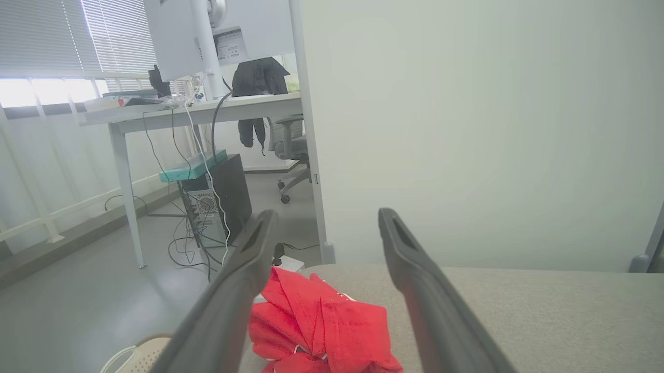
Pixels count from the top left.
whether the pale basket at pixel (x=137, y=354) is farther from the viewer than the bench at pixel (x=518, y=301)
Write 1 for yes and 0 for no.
1

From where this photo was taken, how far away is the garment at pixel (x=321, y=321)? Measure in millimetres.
Approx. 329 mm

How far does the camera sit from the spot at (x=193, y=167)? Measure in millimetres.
Approx. 1239 mm

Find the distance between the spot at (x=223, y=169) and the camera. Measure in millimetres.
Approx. 1506 mm

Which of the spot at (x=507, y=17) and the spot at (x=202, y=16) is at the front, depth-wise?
The spot at (x=507, y=17)

